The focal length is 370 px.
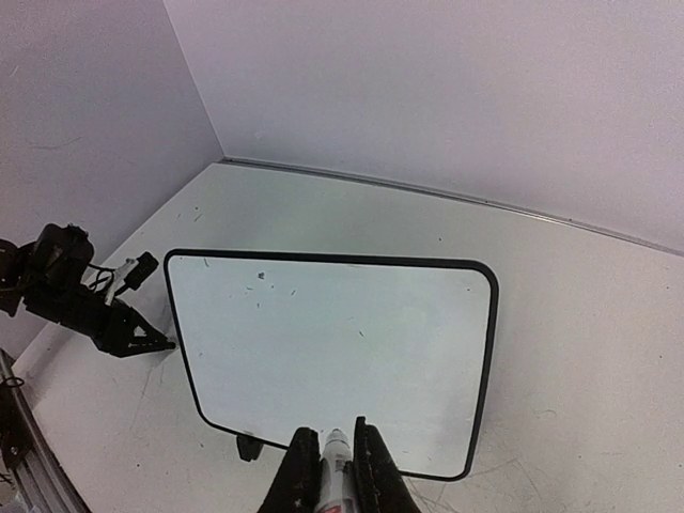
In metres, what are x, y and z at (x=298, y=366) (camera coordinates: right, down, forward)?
(-0.030, 0.093, 0.304)

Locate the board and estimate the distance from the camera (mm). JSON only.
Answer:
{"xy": [331, 341], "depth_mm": 285}

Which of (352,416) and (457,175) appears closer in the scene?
(352,416)

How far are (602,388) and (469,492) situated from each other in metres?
0.191

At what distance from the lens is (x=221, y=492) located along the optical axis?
34.2 centimetres

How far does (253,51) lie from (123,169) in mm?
388

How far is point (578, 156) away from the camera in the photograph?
1.483ft

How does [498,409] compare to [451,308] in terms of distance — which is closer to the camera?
[451,308]

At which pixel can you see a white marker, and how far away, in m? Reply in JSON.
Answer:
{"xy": [338, 460], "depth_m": 0.084}

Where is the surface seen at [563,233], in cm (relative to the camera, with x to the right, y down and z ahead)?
(35.6, -3.7, 49.3)

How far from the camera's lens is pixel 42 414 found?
45.2 cm

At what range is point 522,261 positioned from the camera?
479 mm

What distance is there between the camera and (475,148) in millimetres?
553

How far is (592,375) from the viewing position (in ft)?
1.105

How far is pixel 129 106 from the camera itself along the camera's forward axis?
0.693m

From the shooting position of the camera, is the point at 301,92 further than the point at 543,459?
Yes

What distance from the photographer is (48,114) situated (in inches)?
21.31

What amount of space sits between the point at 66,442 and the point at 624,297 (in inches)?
32.72

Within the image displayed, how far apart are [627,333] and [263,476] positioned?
470 mm
